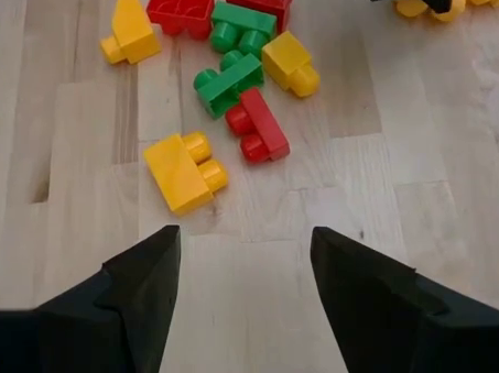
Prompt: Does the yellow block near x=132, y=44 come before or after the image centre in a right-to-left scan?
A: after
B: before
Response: A: after

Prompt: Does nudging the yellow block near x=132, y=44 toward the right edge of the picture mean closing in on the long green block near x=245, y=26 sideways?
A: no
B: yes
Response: B: yes

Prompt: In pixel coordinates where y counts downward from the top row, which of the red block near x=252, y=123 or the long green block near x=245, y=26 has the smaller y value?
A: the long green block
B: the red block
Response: A: the long green block

